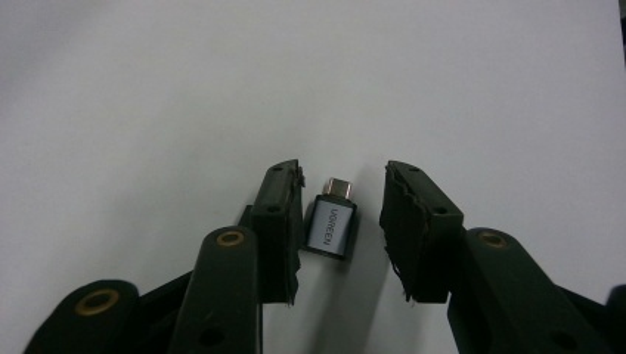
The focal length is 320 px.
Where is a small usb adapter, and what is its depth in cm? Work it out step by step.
Location: (332, 208)
Edge pixels: (311, 213), (352, 221)
Size in the image = √((352 - 311)² + (221 - 213)²) = 42 px
Physical size ≈ 1.4 cm
Distance from the camera = focal length · physical size / size in the image = 320 · 1.4 / 42 = 10.7 cm
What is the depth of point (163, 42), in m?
0.139
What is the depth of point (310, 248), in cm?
10.3
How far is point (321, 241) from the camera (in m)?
0.102
